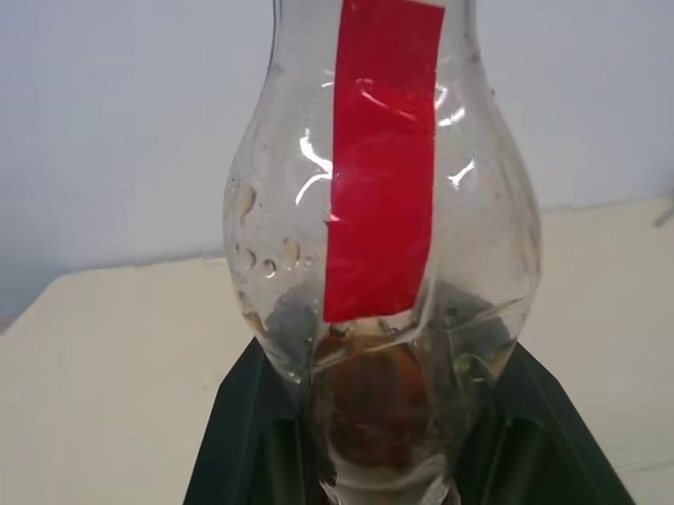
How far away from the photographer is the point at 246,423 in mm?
61

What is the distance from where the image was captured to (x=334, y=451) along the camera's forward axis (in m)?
0.066

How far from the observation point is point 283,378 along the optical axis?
2.71 inches

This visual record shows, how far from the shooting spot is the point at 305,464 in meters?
0.067

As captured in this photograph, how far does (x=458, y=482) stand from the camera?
0.072 m

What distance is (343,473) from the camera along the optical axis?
0.221 feet

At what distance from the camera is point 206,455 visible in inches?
2.31

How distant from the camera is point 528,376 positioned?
7.0 centimetres
